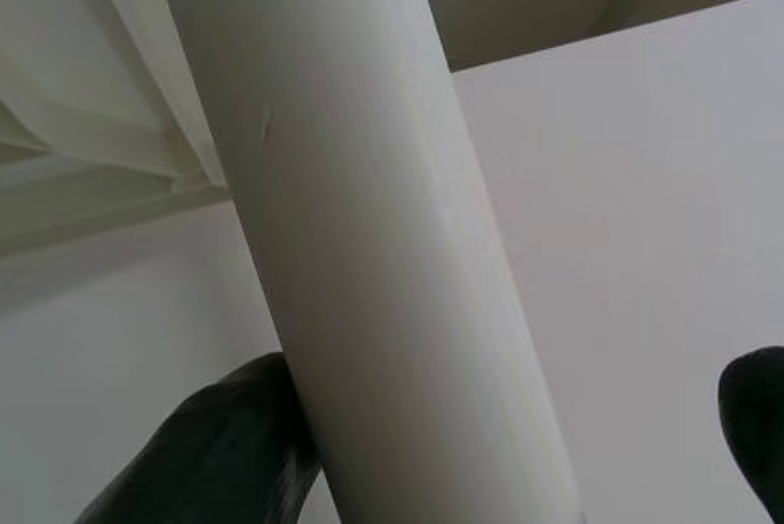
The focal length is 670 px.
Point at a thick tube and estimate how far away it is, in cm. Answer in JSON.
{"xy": [311, 40], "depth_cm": 7.3}
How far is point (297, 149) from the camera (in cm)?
7.4
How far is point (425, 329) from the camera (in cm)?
7.5
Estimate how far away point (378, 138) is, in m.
0.07
